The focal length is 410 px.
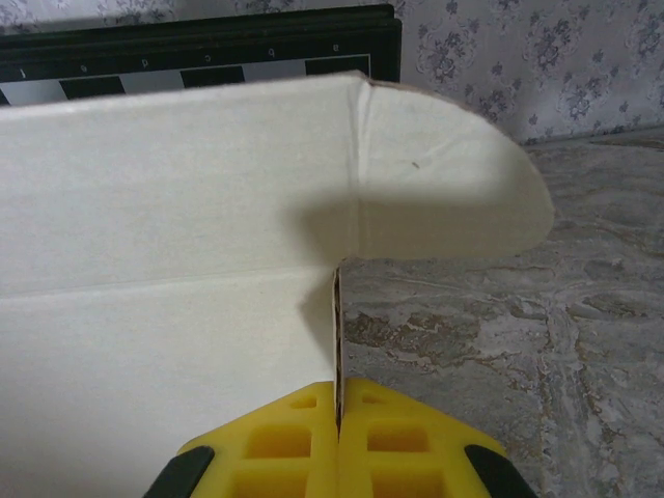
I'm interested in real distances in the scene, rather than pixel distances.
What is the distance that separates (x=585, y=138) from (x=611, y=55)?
0.090 metres

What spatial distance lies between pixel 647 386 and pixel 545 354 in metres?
0.058

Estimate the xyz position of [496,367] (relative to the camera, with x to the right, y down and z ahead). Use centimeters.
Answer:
(10.6, 7.7, 26.3)

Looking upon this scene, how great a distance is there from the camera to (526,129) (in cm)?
48.5

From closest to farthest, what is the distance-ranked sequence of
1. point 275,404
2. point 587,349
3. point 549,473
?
point 275,404
point 549,473
point 587,349

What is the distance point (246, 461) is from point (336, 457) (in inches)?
0.53

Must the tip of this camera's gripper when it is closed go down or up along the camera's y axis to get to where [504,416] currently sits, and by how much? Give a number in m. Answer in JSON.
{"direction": "down", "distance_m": 0.064}

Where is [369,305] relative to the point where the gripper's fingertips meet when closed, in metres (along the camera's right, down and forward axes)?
(0.027, 0.007, 0.215)

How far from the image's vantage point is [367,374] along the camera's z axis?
0.266 meters

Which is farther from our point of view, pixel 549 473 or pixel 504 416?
pixel 504 416

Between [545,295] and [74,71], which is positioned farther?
[545,295]

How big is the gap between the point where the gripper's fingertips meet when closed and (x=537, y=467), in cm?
18.5

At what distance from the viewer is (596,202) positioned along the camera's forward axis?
1.249ft

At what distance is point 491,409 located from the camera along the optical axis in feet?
0.797

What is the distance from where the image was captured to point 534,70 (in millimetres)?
437

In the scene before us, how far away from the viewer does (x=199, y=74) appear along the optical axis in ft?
0.834

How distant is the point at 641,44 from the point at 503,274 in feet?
1.105

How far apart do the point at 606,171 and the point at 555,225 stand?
4.65 inches

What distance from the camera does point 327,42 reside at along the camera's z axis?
0.795 ft

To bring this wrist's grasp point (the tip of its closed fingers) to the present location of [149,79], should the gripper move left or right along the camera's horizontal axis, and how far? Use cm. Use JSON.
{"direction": "left", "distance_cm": 11.8}

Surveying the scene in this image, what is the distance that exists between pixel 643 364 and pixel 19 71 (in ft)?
1.437

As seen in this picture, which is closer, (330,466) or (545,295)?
(330,466)

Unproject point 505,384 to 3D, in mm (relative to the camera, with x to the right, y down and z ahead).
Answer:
(108, 85, 254)

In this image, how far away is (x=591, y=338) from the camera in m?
0.273

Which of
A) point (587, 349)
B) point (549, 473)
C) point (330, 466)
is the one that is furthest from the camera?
point (587, 349)

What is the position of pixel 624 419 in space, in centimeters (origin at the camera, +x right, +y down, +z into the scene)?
(16.8, 9.9, 23.2)

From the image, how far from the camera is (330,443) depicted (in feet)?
0.212
